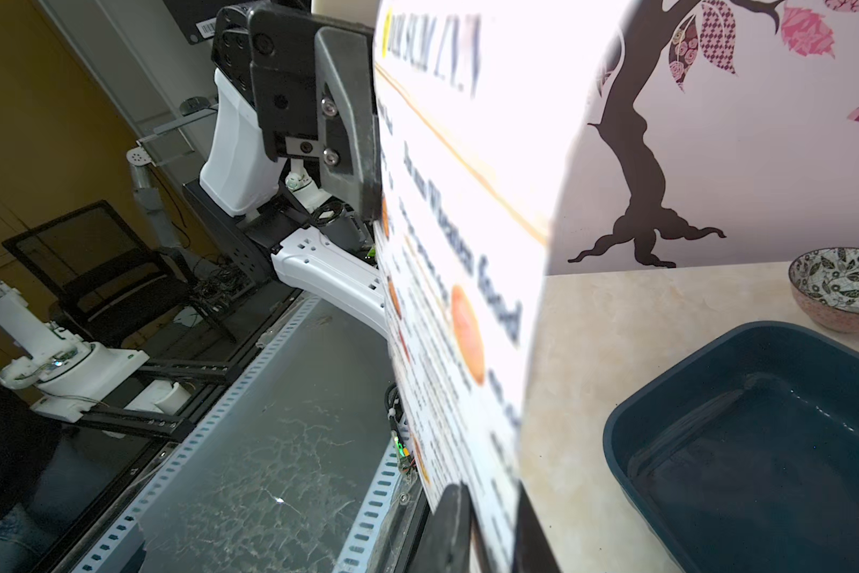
Checking alignment with the dark blue rectangular plastic tray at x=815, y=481: does the arm go left or right? Use a full sentence.

The dark blue rectangular plastic tray is positioned to the gripper's right.

Would moving the gripper 10 in in its pointing direction leave it still before the dark blue rectangular plastic tray?

Nope.

